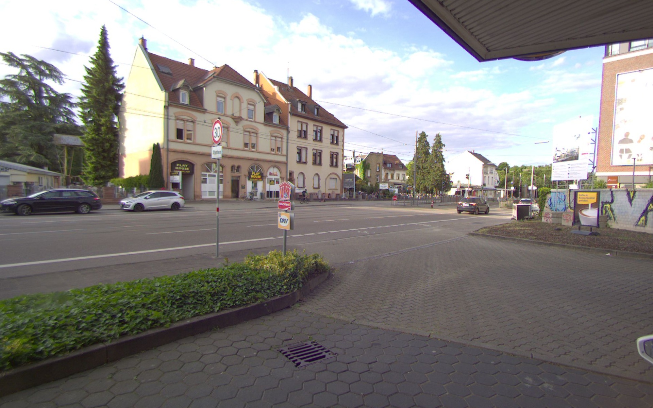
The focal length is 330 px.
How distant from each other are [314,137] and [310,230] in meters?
36.5

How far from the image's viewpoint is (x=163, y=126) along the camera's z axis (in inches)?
1277

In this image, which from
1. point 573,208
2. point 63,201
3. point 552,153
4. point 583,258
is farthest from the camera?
point 63,201

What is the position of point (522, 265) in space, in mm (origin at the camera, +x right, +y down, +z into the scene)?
(4335, 1275, 7519)

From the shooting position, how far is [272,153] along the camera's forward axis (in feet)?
141

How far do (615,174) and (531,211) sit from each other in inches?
631

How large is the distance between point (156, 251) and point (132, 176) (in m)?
29.2

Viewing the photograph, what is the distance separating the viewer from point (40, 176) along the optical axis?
1561 inches

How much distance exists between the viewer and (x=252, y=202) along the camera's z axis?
3386 centimetres

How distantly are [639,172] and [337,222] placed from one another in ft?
102

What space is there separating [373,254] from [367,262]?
1.18 metres

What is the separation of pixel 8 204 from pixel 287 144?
30.0 m

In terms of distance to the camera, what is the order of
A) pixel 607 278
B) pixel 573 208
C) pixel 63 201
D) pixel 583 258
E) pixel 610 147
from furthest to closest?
pixel 610 147 → pixel 63 201 → pixel 573 208 → pixel 583 258 → pixel 607 278

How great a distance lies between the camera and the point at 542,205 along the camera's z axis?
869 inches

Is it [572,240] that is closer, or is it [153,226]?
[572,240]

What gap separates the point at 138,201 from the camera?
2394 cm

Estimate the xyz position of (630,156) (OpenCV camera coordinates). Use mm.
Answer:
(28070, -4427, 31167)

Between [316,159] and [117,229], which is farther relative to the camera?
[316,159]

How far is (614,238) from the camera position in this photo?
33.2 feet

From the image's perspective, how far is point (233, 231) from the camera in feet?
43.3

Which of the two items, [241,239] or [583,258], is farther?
[241,239]

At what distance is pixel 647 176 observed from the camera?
30.3m

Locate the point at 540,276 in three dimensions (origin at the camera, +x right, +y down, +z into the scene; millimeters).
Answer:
(4107, 1308, 6503)
